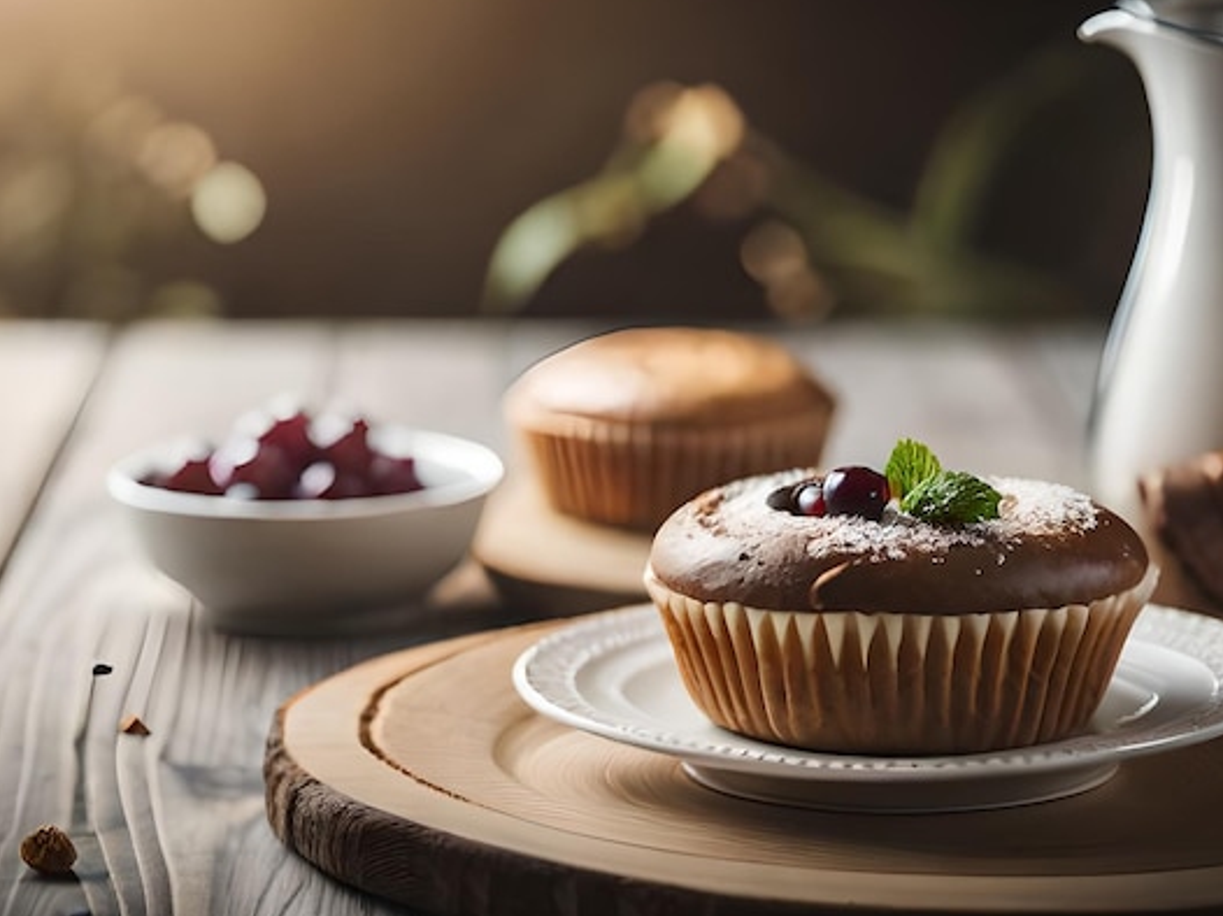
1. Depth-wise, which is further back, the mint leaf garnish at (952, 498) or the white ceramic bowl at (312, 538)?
The white ceramic bowl
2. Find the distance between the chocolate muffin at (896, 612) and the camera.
0.552 metres
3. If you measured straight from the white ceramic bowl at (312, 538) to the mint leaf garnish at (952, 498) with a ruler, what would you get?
0.167 metres
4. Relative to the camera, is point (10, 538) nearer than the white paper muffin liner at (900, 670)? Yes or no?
No
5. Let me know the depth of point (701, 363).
0.801 metres
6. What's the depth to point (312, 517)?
0.693 metres
